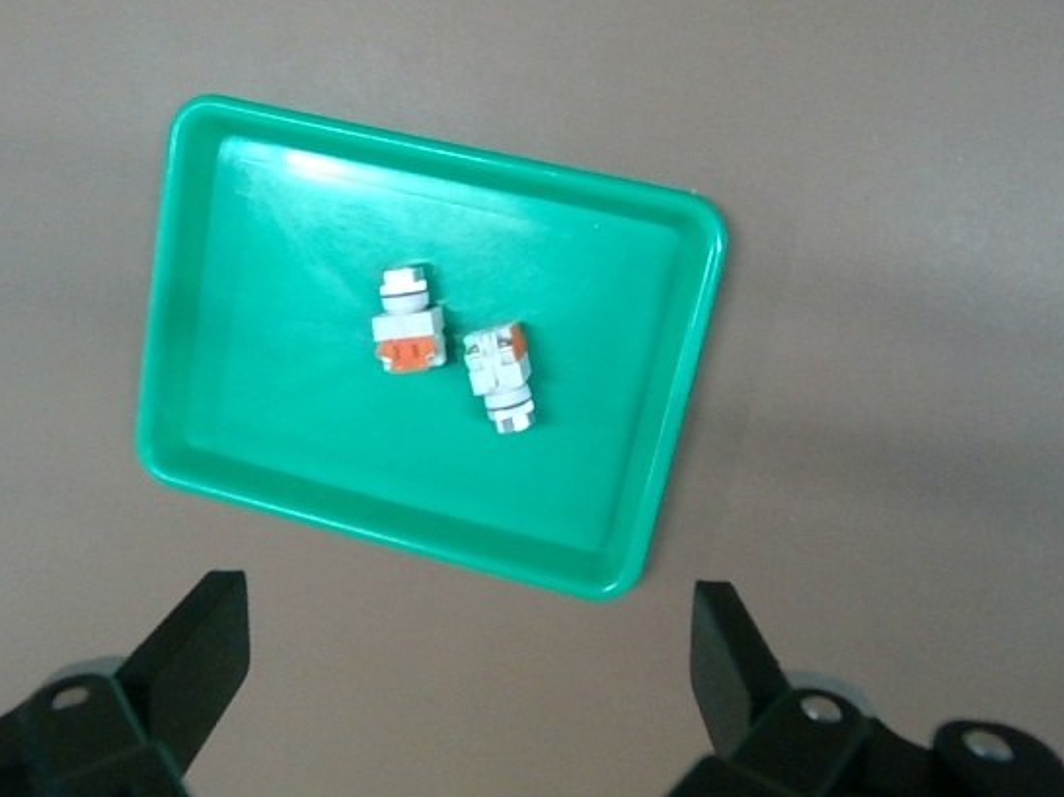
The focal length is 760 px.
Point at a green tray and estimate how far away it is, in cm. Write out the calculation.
Position in the image: (271, 412)
Opposite edges: (155, 274), (684, 407)
Apparent size = sqrt((684 - 155)**2 + (407 - 274)**2) = 545 px
Physical size ~ 33.7 cm
Depth = focal length * physical size / apparent size = 760 * 33.7 / 545 = 47.0 cm
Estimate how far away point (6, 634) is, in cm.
56.5
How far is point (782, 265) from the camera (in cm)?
44.4
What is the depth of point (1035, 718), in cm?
47.2
